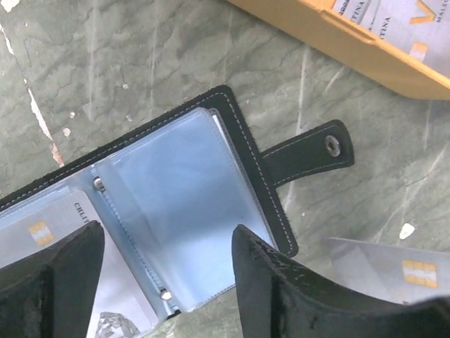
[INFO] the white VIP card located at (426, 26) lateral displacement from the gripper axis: Right: 5 inches
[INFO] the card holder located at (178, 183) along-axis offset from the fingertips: 1 inch
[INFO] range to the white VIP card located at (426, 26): 6 inches
